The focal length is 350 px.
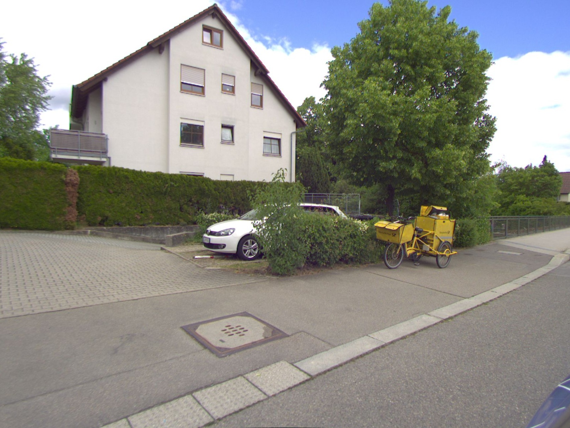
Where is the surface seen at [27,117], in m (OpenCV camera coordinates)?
(-27.46, -9.90, 37.61)

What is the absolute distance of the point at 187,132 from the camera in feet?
61.1

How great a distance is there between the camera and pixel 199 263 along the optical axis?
812 centimetres

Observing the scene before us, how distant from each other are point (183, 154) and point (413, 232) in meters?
13.1

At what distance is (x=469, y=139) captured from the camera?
10.5 meters

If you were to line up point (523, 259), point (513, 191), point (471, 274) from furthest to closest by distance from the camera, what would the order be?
point (513, 191) > point (523, 259) > point (471, 274)

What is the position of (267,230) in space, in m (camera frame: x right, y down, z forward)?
(-0.34, 0.30, 6.73)

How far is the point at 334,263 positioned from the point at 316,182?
19.2m

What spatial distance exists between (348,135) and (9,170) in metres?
11.5

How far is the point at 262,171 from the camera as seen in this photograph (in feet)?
70.0

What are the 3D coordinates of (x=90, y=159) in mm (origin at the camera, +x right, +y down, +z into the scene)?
(-8863, -2369, 16107)

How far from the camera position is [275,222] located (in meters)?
6.76

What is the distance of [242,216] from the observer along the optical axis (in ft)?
34.4

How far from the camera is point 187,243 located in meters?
11.8

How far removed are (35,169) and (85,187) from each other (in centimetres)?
183

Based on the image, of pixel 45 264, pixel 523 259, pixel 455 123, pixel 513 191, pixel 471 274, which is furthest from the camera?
pixel 513 191

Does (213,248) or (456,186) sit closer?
(213,248)

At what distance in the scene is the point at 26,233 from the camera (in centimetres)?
1195

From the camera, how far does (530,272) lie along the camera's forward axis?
8847mm

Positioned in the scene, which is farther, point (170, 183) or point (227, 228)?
point (170, 183)

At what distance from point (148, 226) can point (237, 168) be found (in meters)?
6.58

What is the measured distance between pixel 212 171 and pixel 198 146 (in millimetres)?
1416
